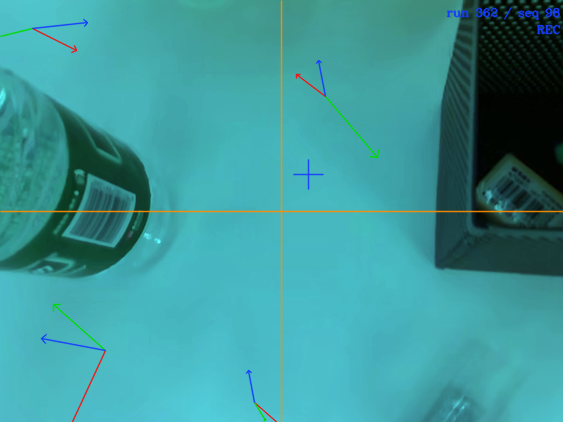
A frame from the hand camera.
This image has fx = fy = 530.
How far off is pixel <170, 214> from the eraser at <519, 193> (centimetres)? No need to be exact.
About 14 cm

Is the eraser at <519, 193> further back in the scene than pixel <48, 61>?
No

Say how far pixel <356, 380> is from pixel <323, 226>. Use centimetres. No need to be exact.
About 6 cm

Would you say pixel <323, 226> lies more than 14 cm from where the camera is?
Yes

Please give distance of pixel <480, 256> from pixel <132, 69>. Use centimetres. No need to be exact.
About 18 cm

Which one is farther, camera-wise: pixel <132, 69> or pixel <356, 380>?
Pixel <132, 69>

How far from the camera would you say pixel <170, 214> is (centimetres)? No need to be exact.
About 23 cm

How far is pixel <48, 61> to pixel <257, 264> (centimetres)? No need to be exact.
About 15 cm

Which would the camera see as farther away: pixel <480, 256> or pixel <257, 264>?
Pixel <257, 264>

